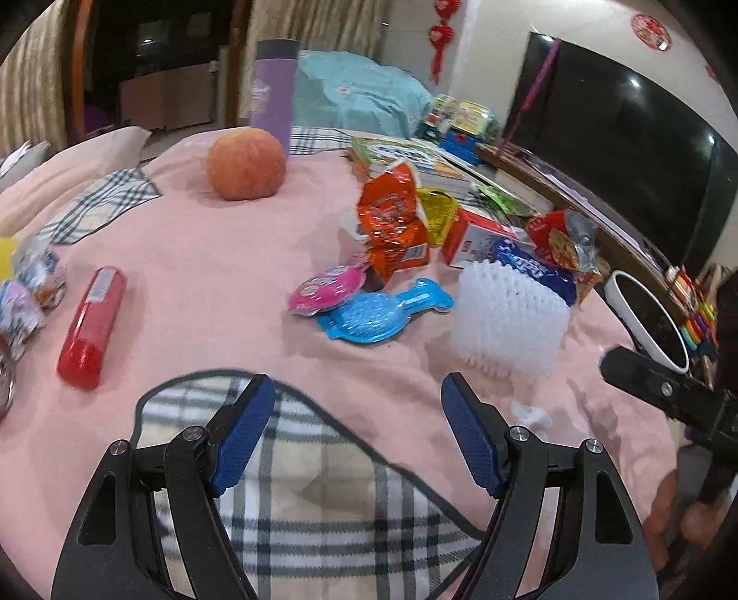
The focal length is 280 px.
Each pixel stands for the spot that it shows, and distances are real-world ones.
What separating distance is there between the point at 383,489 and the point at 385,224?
17.0cm

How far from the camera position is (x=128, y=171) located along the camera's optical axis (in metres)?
0.31

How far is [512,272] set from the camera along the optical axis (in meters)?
0.15

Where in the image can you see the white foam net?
(505, 319)

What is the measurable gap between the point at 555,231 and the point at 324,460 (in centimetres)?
25.5

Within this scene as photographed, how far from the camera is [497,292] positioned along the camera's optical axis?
146mm

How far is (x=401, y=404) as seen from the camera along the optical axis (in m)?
0.15

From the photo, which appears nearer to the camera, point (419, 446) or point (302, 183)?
point (419, 446)

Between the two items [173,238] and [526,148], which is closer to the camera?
[173,238]

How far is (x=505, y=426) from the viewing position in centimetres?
7.5

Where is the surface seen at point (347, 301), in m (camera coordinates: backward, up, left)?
(-0.178, 0.001, 0.005)

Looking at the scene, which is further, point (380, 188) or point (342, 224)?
point (342, 224)

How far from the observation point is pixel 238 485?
0.10m

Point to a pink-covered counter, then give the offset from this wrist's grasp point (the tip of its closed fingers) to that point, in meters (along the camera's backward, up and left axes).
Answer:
[185,259], offset (-0.075, 0.072, 0.141)

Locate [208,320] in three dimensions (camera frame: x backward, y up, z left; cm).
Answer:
(-17.0, -1.1, 9.6)

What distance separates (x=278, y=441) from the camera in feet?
0.40

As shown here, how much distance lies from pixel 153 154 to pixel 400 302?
309.4 cm

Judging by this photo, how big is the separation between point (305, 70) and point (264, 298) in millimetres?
2015

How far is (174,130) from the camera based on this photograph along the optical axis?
2.50 meters
